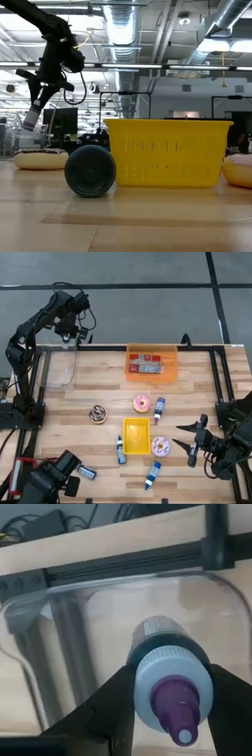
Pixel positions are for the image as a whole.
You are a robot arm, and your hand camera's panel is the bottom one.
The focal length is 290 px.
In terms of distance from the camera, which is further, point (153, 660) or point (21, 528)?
point (21, 528)

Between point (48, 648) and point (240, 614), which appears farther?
point (48, 648)

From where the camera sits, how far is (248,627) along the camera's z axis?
0.252 m

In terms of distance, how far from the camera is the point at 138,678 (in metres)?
0.091

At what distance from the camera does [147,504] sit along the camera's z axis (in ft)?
0.830

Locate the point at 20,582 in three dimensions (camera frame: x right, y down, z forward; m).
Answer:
(-0.106, -0.049, 0.296)

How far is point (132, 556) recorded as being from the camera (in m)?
0.257

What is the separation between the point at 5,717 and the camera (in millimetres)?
382

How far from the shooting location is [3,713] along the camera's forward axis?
1.252ft

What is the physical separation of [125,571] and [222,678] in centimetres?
19.0

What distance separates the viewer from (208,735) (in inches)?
11.51

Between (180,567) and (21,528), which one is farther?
(21,528)

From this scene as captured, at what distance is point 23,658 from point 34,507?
1056 mm

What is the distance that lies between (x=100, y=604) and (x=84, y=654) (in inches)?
2.28

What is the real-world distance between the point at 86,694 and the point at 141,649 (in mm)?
227

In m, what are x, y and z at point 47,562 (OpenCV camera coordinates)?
(-0.080, -0.069, 0.296)

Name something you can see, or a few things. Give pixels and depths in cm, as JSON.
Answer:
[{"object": "purple-capped bottle", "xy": [166, 678], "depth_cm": 8.7}]

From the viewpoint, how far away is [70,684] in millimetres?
317
